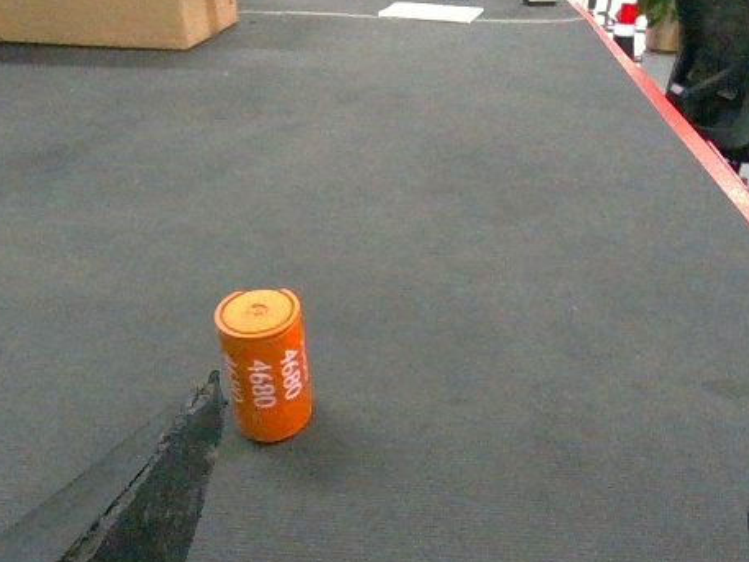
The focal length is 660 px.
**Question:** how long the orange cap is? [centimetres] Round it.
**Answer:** 9cm

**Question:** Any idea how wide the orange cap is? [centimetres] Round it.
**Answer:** 4cm

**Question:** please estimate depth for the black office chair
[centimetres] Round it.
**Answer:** 180cm

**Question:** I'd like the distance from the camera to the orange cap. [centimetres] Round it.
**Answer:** 35cm

